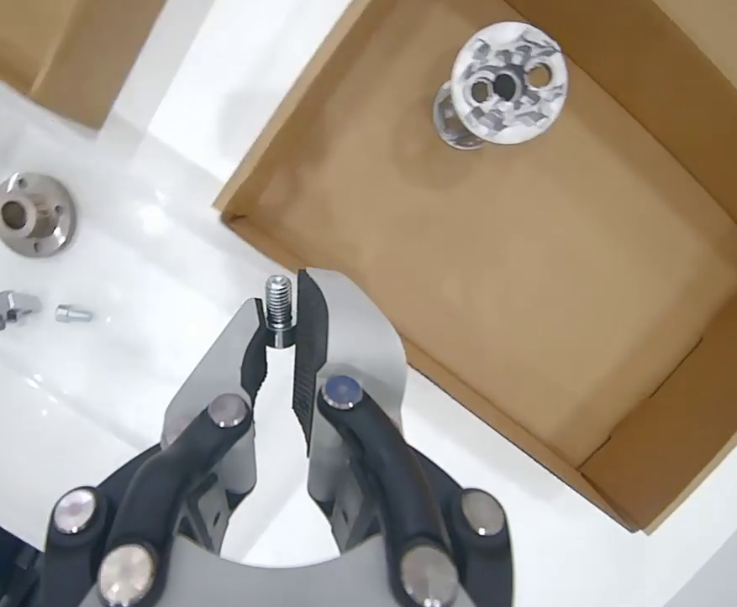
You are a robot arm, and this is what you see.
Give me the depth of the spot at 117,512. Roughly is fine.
6 cm.

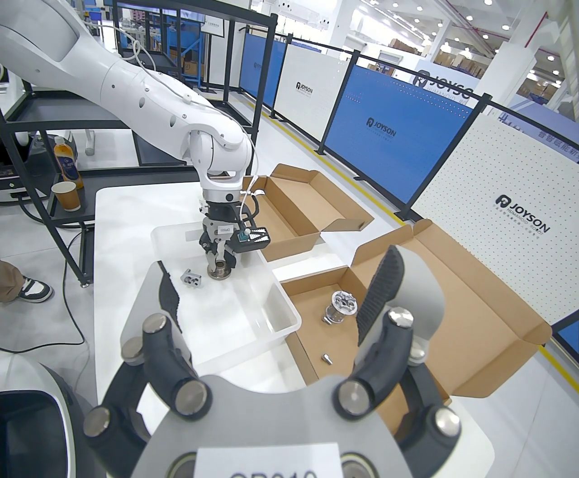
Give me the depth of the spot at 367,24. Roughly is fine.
419 cm.

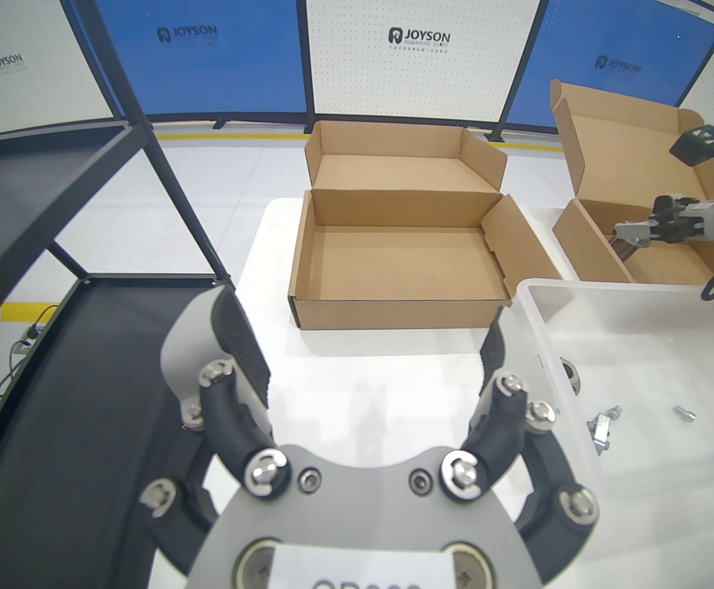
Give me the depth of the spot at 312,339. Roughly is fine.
33 cm.

